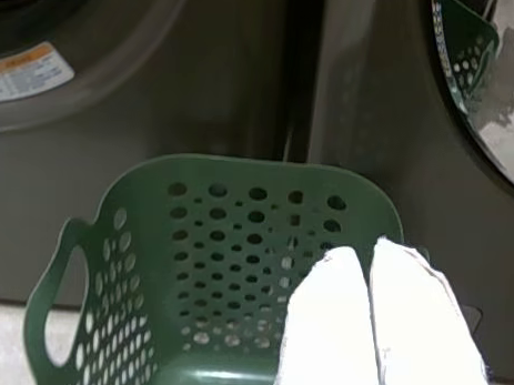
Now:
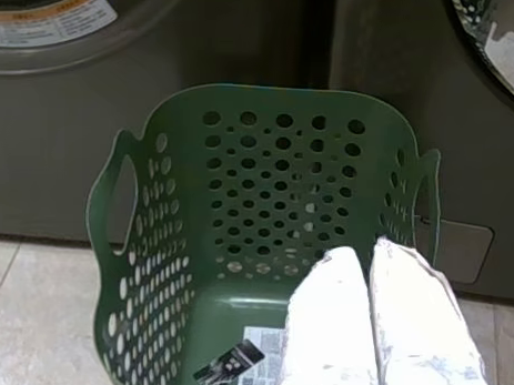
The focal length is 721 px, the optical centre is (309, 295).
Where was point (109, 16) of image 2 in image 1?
[65, 74]
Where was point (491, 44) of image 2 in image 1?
[482, 122]
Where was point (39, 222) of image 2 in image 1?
out of view
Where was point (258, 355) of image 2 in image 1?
out of view
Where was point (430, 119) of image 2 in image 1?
[417, 197]
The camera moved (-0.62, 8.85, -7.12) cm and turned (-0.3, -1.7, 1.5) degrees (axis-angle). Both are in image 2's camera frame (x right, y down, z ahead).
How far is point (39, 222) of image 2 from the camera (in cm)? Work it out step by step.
Same point in image 1: out of view, so can't triangulate
Depth ≈ 97.1 cm
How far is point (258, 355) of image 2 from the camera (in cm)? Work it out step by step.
Same point in image 1: out of view, so can't triangulate
Depth ≈ 92.5 cm
